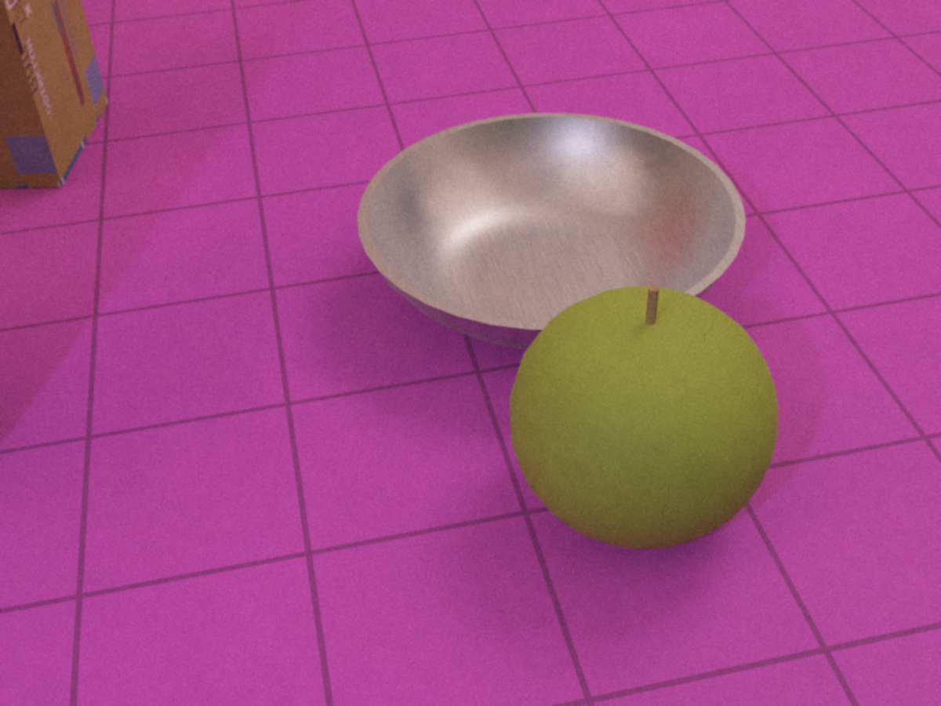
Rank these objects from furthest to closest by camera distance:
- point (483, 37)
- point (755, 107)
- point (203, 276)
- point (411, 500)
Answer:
point (483, 37) > point (755, 107) > point (203, 276) > point (411, 500)

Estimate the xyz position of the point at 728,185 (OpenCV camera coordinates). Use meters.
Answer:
(0.086, -0.056, 0.372)

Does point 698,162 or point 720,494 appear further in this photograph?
point 698,162

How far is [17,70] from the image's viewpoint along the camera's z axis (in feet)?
1.338

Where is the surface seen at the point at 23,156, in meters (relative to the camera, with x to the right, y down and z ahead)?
(-0.172, -0.076, 0.431)

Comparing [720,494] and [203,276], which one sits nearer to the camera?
[720,494]

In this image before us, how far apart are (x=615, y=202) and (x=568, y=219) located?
0.018 metres

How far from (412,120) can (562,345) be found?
0.228 m

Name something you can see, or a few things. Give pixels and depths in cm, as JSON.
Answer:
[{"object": "bowl", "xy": [545, 220], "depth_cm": 40.8}]

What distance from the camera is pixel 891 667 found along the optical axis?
10.53 inches

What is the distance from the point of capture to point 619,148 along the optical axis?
406 mm

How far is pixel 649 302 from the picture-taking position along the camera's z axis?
0.264 meters

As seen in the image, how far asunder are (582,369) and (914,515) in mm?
109

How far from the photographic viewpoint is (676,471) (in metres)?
0.258

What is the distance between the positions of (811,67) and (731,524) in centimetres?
27.5

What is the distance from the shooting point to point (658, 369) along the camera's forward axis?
0.852 feet

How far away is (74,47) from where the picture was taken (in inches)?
17.87

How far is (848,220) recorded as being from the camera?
0.409m
